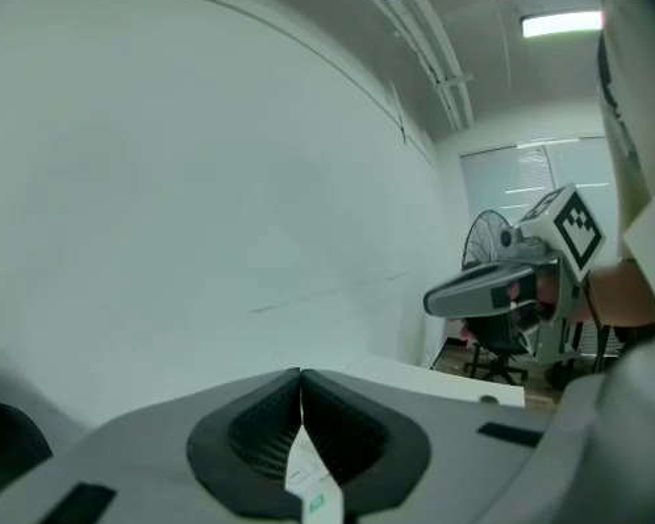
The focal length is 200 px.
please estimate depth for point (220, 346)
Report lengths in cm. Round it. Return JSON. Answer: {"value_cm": 38}
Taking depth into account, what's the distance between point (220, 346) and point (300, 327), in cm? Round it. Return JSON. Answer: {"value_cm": 24}
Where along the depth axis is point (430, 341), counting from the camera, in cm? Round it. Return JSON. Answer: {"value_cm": 163}
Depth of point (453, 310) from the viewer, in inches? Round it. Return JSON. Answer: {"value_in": 6}
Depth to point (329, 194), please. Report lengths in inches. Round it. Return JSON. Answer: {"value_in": 27}
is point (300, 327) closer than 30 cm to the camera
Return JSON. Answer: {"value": false}
